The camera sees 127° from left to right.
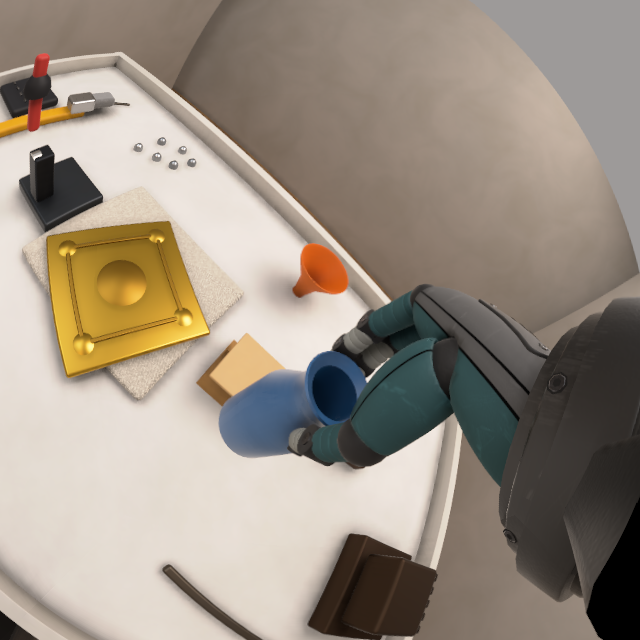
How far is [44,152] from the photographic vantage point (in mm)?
224

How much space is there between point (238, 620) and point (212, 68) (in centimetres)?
296.6

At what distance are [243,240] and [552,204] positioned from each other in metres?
2.001

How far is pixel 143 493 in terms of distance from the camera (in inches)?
10.35

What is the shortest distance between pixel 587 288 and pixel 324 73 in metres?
2.494

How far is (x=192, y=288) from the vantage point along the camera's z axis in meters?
0.413

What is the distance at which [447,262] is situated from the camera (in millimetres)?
1987

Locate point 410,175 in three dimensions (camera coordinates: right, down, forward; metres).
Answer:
(0.613, -0.979, 1.724)

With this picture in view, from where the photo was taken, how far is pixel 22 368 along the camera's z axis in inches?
8.61

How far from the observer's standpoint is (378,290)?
710 mm

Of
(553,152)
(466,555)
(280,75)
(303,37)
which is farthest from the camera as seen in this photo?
(280,75)

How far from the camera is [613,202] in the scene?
3.676ft

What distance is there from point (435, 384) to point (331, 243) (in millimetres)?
631

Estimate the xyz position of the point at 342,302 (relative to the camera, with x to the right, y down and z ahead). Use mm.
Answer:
(52, -41, 671)

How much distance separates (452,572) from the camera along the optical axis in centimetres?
94.5

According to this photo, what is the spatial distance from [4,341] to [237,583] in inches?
17.51

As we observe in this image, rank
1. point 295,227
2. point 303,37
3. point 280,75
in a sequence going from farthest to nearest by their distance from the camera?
point 280,75 → point 303,37 → point 295,227

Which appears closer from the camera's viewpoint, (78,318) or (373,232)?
(78,318)

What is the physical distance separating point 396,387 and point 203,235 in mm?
516

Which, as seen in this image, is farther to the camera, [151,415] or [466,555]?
[466,555]

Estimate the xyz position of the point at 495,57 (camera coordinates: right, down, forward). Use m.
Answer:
(1.063, -1.591, 0.991)

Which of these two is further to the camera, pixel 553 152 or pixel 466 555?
pixel 553 152

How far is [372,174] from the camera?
1.824 metres
